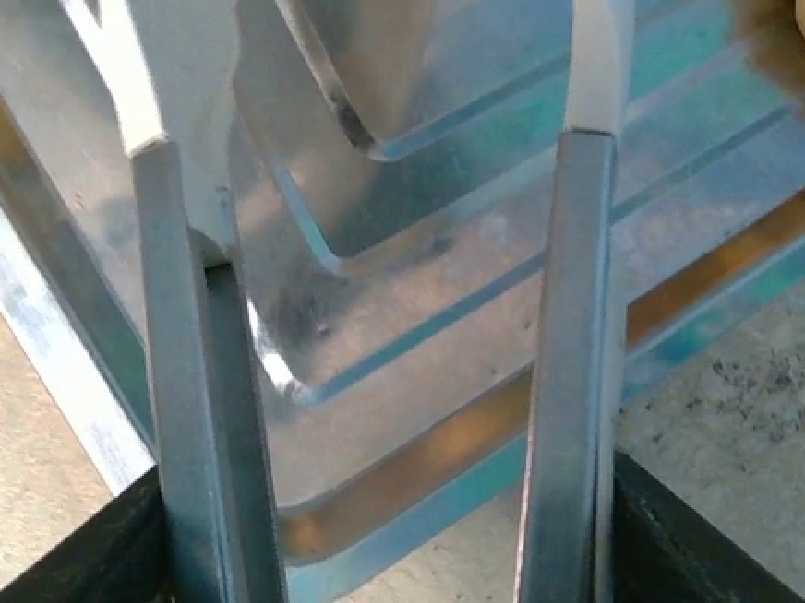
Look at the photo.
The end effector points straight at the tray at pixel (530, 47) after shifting 4 centimetres right and 3 centimetres up.
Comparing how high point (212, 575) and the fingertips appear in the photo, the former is lower.
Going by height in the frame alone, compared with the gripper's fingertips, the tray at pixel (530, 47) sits higher.
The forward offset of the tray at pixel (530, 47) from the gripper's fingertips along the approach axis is 13 centimetres.
